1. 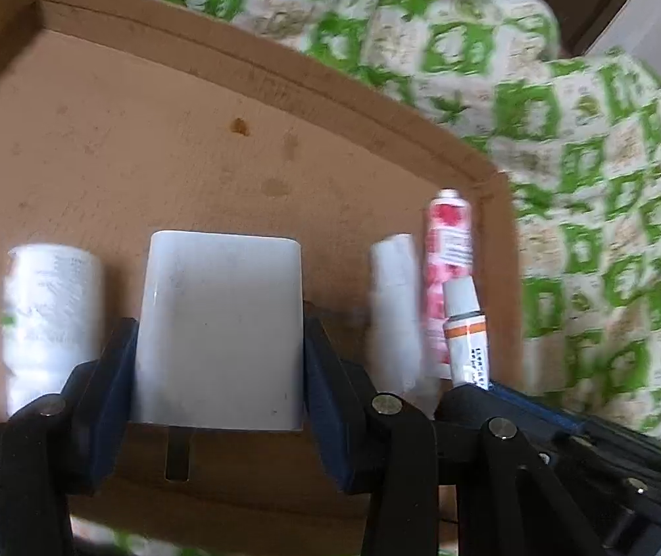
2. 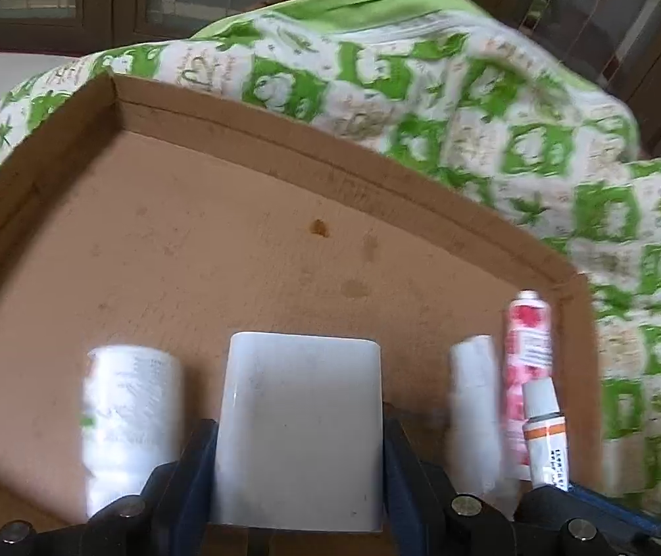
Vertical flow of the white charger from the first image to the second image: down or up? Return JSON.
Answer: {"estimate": "down"}
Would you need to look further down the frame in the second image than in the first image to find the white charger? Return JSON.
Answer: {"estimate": "yes"}
